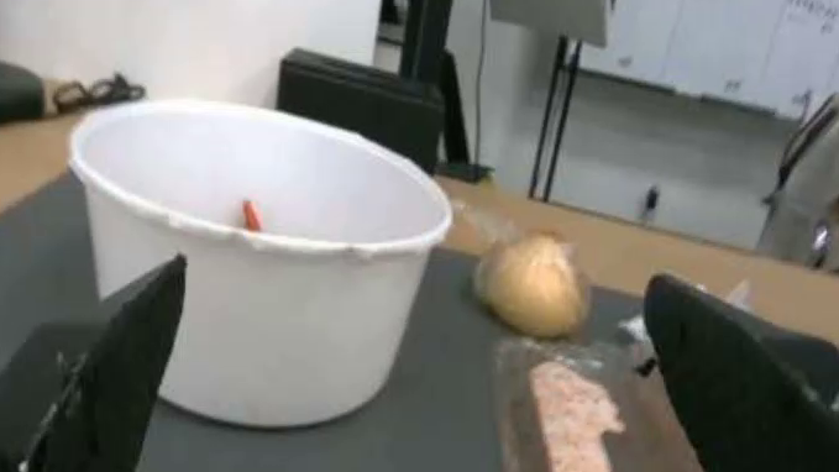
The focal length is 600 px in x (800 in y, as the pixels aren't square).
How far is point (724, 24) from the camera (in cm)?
280.0
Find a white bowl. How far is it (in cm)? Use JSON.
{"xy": [294, 319], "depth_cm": 30.7}
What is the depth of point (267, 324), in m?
0.305
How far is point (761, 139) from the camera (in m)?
3.073
